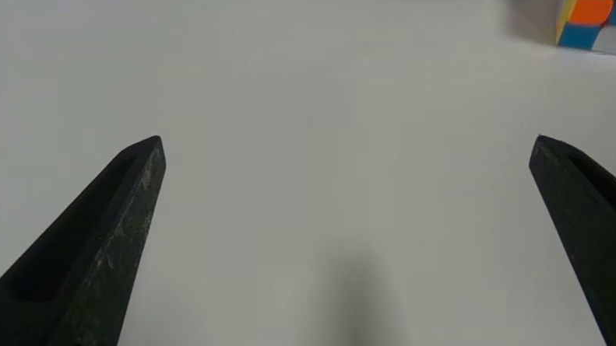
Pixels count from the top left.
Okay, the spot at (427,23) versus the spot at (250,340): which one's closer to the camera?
The spot at (250,340)
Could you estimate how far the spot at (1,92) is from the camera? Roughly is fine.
Approximately 0.31 metres
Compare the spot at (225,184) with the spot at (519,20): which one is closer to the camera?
The spot at (225,184)
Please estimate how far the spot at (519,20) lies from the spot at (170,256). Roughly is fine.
Approximately 0.24 metres
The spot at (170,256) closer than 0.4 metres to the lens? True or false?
True
